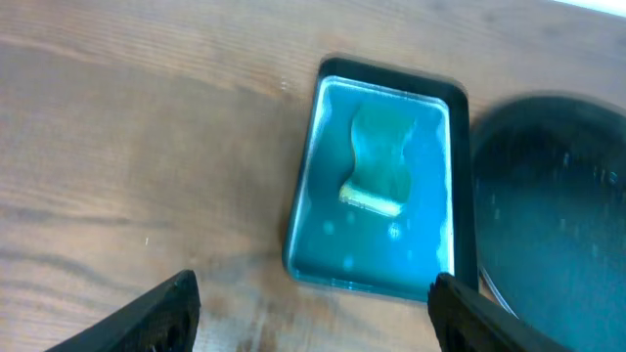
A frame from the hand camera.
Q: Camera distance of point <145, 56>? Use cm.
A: 39.5 centimeters from the camera.
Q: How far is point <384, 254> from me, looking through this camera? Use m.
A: The camera is 0.325 meters from point <384, 254>.
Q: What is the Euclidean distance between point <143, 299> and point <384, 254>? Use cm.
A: That's roughly 28.0 centimeters.
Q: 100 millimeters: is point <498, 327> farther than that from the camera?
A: Nope
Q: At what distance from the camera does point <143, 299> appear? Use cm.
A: Close to 7.2 centimeters.
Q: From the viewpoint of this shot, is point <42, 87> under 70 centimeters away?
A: Yep
